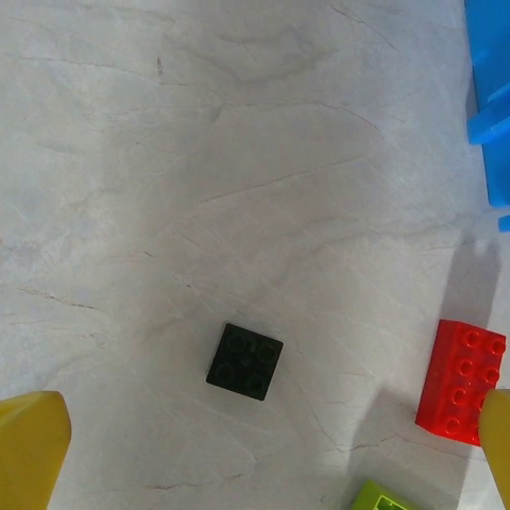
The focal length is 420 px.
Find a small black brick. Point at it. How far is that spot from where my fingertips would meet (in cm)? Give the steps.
Where the fingertips would meet: pixel (273, 414), depth: about 9.3 cm
Small black brick: pixel (244, 361), depth: about 21.2 cm
Ahead = object depth - fingertip depth = 21.2 - 9.3 = 11.9 cm
Right of the fingertips: about -1.4 cm
Down from the fingertips: about 1.8 cm
Straight-line distance = sqrt(ahead^2 + right^2 + down^2) = sqrt(11.9^2 + (-1.4)^2 + 1.8^2) = 12.1 cm
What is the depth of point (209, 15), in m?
0.245
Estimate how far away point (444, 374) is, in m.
0.229
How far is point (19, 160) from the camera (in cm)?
22.1
